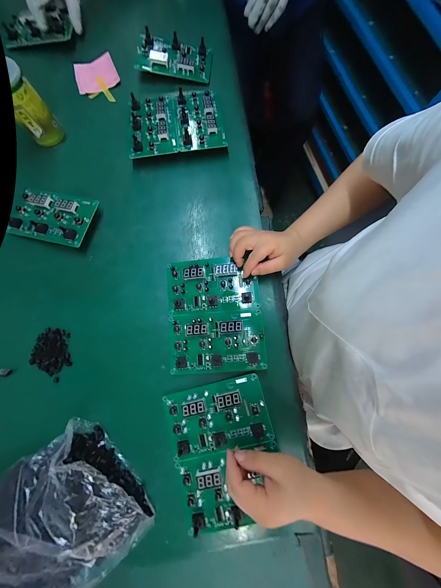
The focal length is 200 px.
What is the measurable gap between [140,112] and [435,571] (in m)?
0.845

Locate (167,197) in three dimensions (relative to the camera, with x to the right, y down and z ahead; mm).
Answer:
(-108, -197, 412)

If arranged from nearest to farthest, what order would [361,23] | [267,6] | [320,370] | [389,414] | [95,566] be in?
[389,414], [320,370], [95,566], [267,6], [361,23]

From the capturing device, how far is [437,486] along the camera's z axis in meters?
0.142

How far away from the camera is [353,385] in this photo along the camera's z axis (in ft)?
0.602

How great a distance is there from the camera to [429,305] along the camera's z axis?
0.468 feet

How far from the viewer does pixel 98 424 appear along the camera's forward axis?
33.9 cm

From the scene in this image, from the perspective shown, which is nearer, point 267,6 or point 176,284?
point 176,284

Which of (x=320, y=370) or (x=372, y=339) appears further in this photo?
(x=320, y=370)

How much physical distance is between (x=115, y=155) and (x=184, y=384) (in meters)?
0.479

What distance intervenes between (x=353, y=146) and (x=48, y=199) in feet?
3.758

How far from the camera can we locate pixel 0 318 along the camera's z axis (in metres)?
0.372

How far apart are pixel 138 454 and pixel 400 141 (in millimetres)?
546

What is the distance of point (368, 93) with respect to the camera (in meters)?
0.734

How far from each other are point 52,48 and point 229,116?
46.6 centimetres

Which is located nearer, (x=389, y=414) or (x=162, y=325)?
(x=389, y=414)

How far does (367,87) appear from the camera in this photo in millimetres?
732

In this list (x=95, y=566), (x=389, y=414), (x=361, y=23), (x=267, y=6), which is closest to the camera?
(x=389, y=414)

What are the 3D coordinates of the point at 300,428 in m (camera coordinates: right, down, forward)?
(0.137, 0.230, 0.345)

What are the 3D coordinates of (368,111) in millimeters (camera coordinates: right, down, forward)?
(555, -686, 758)

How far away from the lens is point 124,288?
15.12 inches

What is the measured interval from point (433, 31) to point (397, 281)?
0.887m

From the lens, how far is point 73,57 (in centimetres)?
49.3
